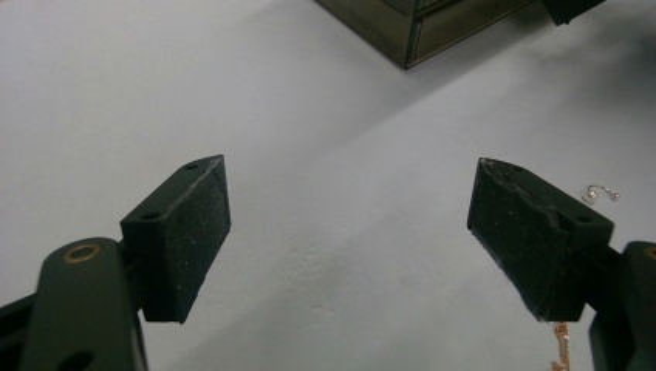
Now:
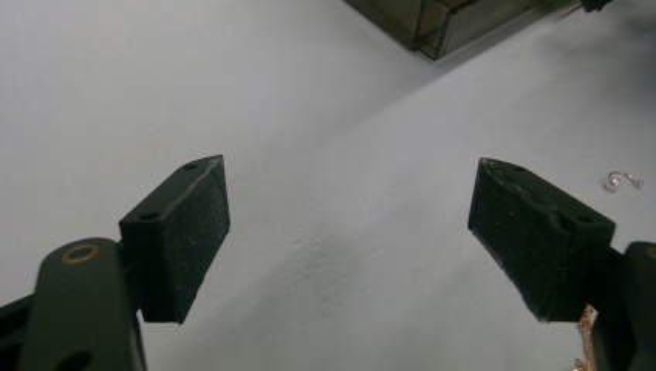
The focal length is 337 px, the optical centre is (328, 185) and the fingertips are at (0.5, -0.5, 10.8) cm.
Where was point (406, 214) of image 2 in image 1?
[395, 224]
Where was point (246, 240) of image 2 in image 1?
[245, 248]
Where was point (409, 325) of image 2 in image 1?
[397, 330]
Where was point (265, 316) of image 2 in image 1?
[261, 320]
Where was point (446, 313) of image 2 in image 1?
[433, 319]
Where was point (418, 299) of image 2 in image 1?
[406, 305]
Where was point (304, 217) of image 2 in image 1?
[299, 227]
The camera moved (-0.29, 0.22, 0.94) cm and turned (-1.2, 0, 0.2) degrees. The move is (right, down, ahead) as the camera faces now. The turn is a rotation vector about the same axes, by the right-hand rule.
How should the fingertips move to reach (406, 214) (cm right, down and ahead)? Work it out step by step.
In image 1: (395, 224)
Lens distortion: small
Without the rotation = (395, 224) rotated by (1.2, 0, -0.2) degrees = (395, 217)
Parallax in x = 395 - 406 = -11 px
Pixels from centre = 395 - 328 = 67 px
Depth = (focal length * move right - pixels from centre * move ahead) / parallax = (337 * (-0.29) - 67 * 0.94) / (-11) = (-97.73 - 62.98) / (-11) = -160.71 / (-11) = 14.6 cm
Right of the camera = (x - centre x) * depth / focal length = (406 - 328) * 14.6 / 337 = 3.4 cm
Down from the camera = (y - centre y) * depth / focal length = (214 - 185) * 14.6 / 337 = 1.3 cm
From the fingertips = (right, down, depth) - fingertips = (3.4, 1.3, 14.6) - (0.5, -0.5, 10.8) = (2.9, 1.8, 3.8) cm
Would closing now pinch that exact spot? no
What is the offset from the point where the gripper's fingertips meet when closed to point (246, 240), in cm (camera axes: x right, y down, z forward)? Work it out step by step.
In image 1: (245, 248)
Lens distortion: small
Without the rotation = (245, 248) rotated by (1.2, 0, -0.2) degrees = (246, 241)
Parallax in y = 241 - 240 = 1 px, too small to triangulate
Depth by eye: about 14.8 cm
Right of the camera = (x - centre x) * depth / focal length = (246 - 328) * 14.8 / 337 = -3.6 cm
Down from the camera = (y - centre y) * depth / focal length = (240 - 185) * 14.8 / 337 = 2.4 cm
From the fingertips = (right, down, depth) - fingertips = (-3.6, 2.4, 14.8) - (0.5, -0.5, 10.8) = (-4.1, 2.9, 4.0) cm
Would closing now pinch that exact spot? no
